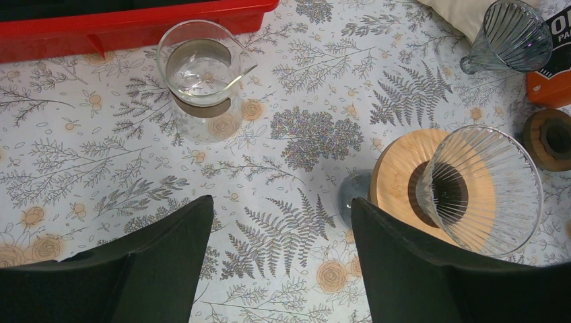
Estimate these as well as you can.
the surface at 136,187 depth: 34.1 cm
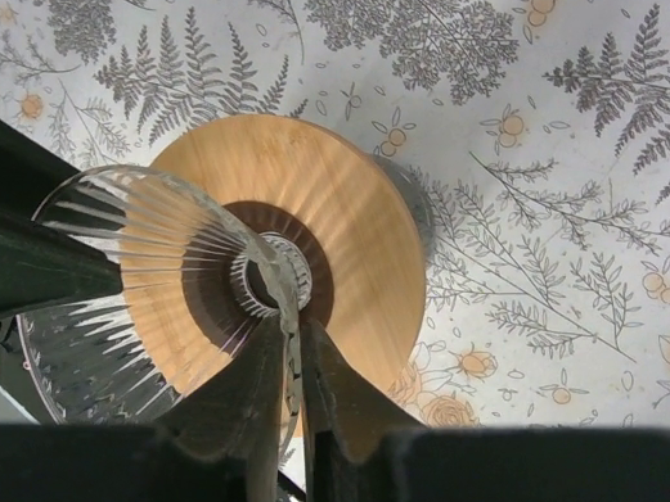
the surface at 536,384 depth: 31.7 cm
